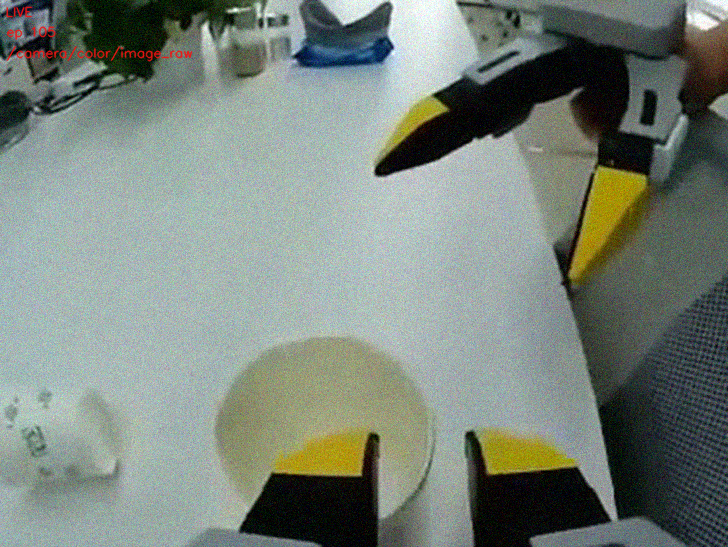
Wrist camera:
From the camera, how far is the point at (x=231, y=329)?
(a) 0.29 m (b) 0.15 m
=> a
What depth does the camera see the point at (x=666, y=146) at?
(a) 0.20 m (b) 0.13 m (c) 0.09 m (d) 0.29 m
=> b
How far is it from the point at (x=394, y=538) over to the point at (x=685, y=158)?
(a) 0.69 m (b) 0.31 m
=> b
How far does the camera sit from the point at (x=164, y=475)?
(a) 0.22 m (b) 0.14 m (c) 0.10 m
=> a
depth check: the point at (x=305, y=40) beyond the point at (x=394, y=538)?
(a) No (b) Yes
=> b
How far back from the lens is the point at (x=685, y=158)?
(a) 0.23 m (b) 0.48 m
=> a
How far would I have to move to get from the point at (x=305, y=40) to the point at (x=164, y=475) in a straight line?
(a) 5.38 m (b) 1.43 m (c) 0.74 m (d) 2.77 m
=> c
